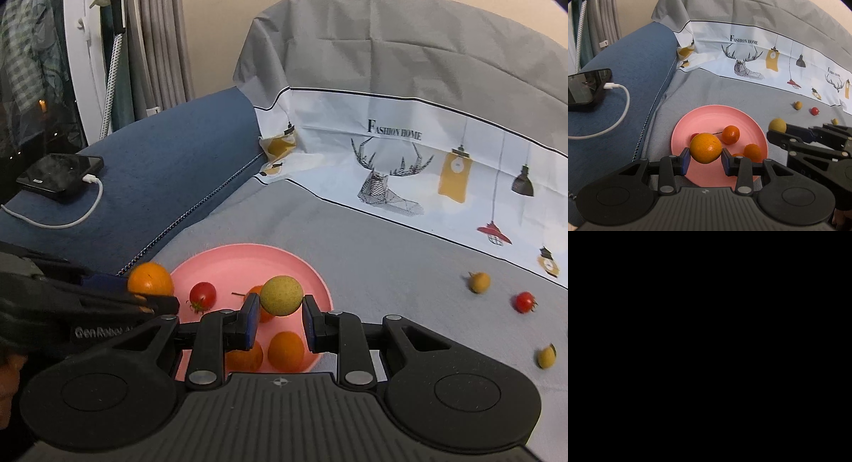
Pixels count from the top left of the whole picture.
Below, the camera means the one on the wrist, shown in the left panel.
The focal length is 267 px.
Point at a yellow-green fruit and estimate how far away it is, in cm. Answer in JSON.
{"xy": [282, 291], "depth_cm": 14.3}
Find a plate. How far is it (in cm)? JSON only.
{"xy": [241, 262], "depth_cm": 34.0}
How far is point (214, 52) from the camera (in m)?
0.76
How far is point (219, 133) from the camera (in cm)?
43.0
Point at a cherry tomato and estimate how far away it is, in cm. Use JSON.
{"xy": [203, 294], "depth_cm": 28.4}
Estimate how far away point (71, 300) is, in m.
0.08
